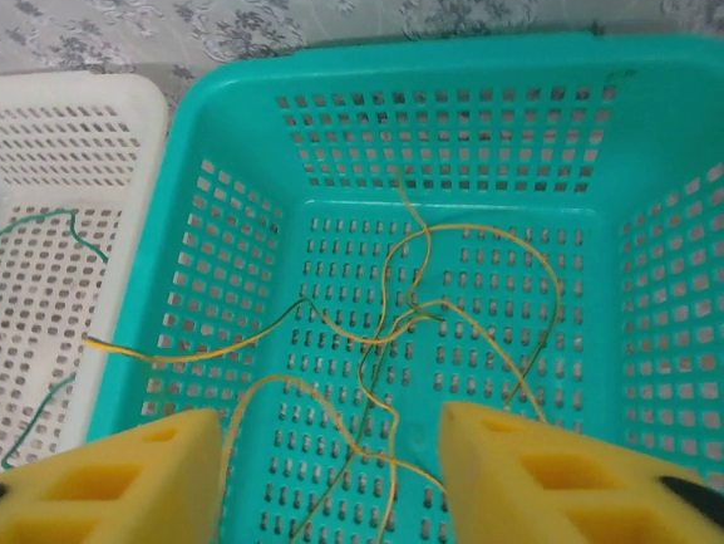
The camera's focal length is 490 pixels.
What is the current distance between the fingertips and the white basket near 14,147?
36.6 cm
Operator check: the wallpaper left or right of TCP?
left
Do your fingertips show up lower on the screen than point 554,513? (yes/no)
no
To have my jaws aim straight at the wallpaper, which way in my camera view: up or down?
up
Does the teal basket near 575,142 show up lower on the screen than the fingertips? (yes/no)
no
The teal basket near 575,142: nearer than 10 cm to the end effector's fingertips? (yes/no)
no
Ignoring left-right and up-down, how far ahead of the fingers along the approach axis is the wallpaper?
21.6 cm
